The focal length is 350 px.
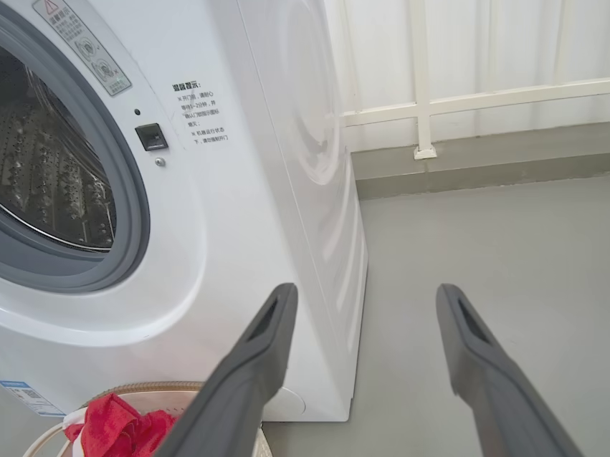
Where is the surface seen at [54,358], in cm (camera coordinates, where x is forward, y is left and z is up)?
(55.9, 36.7, -19.2)

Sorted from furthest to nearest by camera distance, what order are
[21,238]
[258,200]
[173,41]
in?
[21,238]
[258,200]
[173,41]

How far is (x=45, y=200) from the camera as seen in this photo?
24.57 inches

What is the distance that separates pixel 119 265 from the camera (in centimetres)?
43.9

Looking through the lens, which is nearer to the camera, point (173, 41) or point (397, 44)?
point (173, 41)

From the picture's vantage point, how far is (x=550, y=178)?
95.0 centimetres

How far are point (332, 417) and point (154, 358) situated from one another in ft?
0.875

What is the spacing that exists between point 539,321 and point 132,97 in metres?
0.696

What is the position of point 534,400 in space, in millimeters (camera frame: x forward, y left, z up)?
(59, -42, -32)

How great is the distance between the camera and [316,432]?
0.546 meters

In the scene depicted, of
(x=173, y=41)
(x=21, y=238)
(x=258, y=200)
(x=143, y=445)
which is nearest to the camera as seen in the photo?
(x=173, y=41)

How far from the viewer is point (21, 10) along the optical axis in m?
0.297

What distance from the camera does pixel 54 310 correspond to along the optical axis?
518mm

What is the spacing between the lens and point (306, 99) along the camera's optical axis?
0.451 meters

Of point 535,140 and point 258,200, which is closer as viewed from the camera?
point 258,200

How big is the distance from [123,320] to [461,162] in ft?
3.156

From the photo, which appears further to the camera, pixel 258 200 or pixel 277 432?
pixel 277 432

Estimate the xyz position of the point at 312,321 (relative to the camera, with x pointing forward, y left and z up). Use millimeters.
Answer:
(409, -9, -108)

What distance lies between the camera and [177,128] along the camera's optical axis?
30.6 cm

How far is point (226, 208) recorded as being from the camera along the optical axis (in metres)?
0.341

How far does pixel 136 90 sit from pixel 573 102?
1.267 m

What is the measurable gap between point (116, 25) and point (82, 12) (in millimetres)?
39
